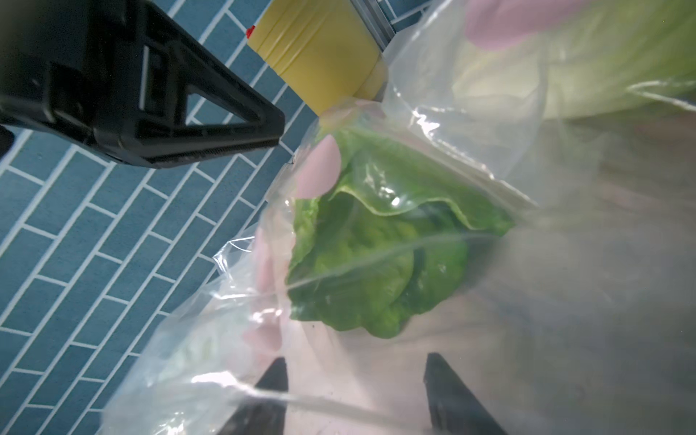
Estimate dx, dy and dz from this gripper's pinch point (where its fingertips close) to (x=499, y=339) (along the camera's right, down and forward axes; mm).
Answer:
(71, 1, 23)

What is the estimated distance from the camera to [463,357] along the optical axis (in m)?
0.123

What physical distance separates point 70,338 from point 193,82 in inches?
21.46

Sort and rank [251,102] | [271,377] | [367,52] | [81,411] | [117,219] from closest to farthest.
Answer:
[271,377]
[251,102]
[367,52]
[117,219]
[81,411]

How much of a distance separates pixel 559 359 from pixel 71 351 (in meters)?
0.665

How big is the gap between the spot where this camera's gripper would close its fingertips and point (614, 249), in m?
0.120

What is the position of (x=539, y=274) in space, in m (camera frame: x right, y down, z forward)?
(0.092, 0.022, 0.119)

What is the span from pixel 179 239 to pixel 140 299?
12.3 cm

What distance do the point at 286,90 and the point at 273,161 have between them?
0.401ft

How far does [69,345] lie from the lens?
41.3cm

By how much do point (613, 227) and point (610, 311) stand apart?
35mm

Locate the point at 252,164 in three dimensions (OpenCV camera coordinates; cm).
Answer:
(-18.7, -10.8, 45.9)

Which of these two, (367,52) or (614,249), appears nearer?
(614,249)

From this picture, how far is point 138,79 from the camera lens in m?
0.106

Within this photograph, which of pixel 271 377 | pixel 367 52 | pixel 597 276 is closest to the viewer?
pixel 271 377

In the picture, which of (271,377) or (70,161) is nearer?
(271,377)

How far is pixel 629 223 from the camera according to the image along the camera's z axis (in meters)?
0.106

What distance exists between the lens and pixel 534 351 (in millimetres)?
108

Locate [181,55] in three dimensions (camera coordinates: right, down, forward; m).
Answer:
(-0.079, -0.073, 0.112)

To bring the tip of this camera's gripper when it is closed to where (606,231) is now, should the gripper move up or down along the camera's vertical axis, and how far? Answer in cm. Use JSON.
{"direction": "up", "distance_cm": 4.9}

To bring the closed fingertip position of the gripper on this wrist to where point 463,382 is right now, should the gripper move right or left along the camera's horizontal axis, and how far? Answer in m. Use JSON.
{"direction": "right", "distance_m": 0.053}

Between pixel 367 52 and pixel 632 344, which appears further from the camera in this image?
pixel 367 52

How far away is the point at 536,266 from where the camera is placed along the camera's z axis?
12.1cm

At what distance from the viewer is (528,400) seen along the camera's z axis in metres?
0.101

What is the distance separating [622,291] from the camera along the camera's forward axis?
0.098m

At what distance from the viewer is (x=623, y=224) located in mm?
107

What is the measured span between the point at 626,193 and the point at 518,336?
0.077m
